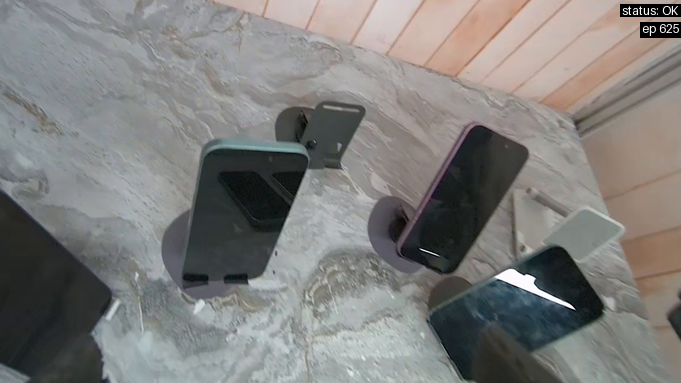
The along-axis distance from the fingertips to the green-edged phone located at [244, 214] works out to 0.160 m.
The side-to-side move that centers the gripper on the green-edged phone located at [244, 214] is 0.028 m left.
